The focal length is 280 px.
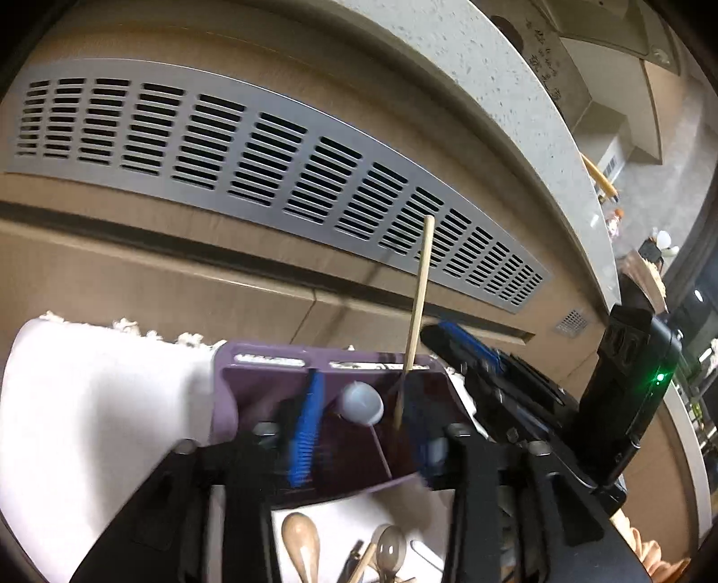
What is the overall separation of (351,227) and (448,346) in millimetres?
101

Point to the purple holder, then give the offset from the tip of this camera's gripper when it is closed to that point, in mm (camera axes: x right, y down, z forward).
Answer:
(227, 395), offset (-63, 10, -14)

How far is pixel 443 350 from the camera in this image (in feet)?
0.55

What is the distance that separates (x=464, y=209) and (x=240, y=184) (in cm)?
16.3

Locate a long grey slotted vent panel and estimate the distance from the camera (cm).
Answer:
(278, 171), 14.1 cm

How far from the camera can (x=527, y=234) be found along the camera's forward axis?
9.53 inches

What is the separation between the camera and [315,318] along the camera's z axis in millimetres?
245

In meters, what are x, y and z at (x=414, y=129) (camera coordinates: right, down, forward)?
(0.034, -0.107, 0.144)

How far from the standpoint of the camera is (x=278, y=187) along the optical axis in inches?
5.84

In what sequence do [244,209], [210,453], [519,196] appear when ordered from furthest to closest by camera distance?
[519,196], [244,209], [210,453]

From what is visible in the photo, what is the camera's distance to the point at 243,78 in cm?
9.6

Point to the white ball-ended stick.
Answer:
(361, 404)

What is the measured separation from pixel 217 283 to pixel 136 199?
0.293ft

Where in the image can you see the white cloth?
[90, 426]

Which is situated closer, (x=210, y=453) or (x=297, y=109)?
(x=210, y=453)

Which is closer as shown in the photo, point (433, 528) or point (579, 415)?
point (579, 415)

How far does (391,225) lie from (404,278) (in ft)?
0.19

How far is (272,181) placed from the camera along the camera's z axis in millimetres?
145

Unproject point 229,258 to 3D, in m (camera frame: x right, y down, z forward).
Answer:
(-0.096, -0.033, 0.186)

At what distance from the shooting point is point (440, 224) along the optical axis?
203 mm

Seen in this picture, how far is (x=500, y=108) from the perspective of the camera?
11.9 centimetres
